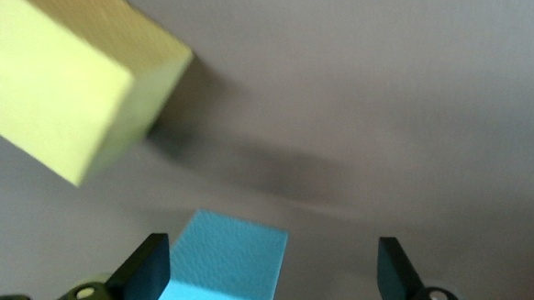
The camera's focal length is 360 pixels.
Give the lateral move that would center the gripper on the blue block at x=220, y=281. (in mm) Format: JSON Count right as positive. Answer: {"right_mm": -26}
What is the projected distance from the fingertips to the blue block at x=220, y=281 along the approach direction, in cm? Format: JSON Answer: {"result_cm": 0.5}
